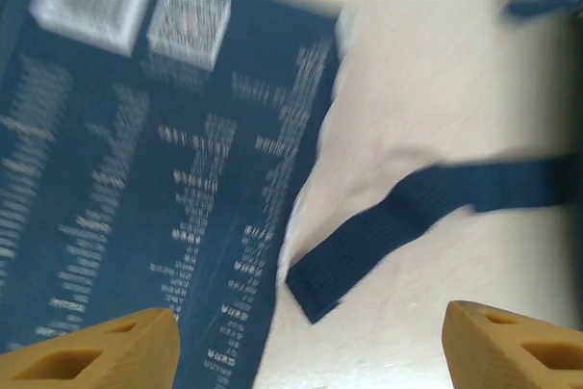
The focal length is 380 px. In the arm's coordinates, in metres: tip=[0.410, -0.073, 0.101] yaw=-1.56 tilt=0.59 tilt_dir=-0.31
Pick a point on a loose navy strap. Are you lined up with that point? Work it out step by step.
Loose navy strap: at (414, 215)
Going straight down, the gripper lands at: (274, 281)
Gap right in the image ≈ 0.059 m
Gap up in the image ≈ 0.027 m
Image right, in the arm's axes = (cos(yaw), sin(yaw)) = (cos(-1.56), sin(-1.56)) = (0.011, -1.000)
Image up, in the arm's axes = (-sin(yaw), cos(yaw)) = (1.000, 0.011)
Move = gap right × image right + gap up × image up = 0.059 × (0.011, -1.000) + 0.027 × (1.000, 0.011) = (0.028, -0.059) m
New position = tip + move = (0.410, -0.073) + (0.028, -0.059) = (0.438, -0.132) m
Distance to move = √(0.028² + (-0.059)²) = 0.065 m
Lined up (within 0.02 m)? 0.065 ≥ 0.02, so no
